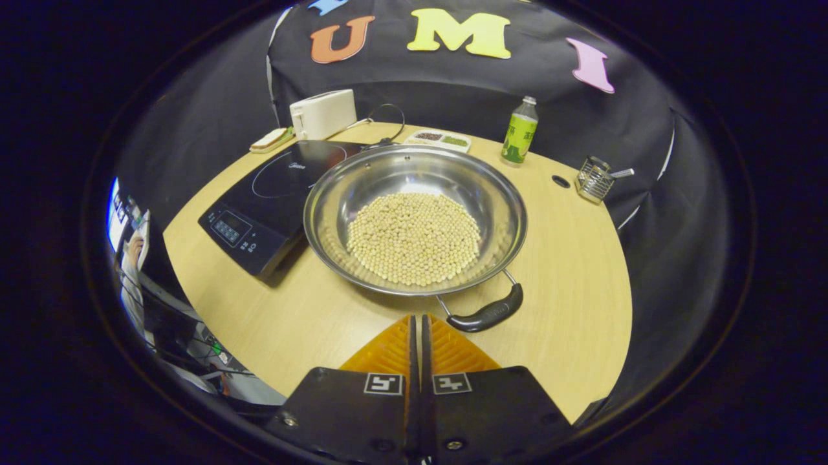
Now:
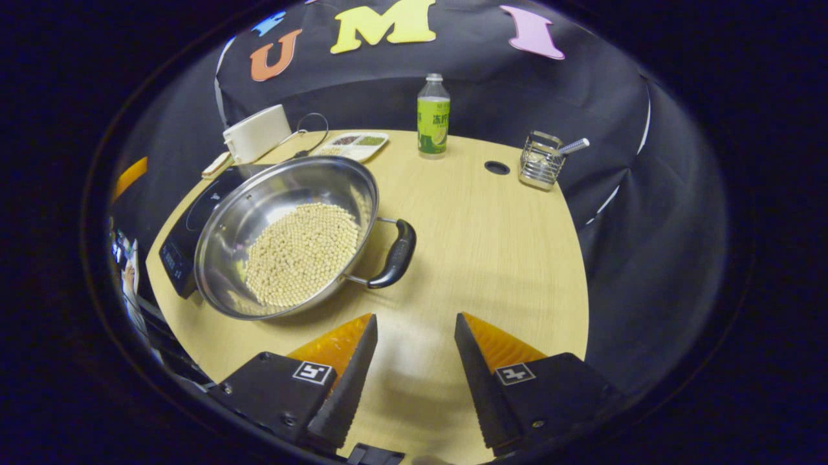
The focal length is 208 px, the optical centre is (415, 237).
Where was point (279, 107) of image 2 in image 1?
[350, 92]
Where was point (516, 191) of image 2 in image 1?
[576, 202]
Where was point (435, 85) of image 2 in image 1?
[529, 107]
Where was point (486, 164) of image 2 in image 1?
[552, 177]
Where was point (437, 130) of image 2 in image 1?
[525, 144]
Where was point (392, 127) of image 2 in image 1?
[465, 132]
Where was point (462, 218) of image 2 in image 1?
[550, 219]
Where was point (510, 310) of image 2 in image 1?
[589, 287]
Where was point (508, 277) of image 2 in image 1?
[585, 264]
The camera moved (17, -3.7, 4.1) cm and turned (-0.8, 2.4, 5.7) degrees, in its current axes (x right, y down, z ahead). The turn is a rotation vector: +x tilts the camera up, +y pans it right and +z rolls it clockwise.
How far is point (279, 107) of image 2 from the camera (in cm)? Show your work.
Same point in image 1: (350, 92)
Lens distortion: too large to triangulate
Estimated depth ≈ 45.8 cm
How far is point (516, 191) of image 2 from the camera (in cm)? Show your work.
Same point in image 1: (576, 202)
Lens distortion: too large to triangulate
Estimated depth ≈ 35.6 cm
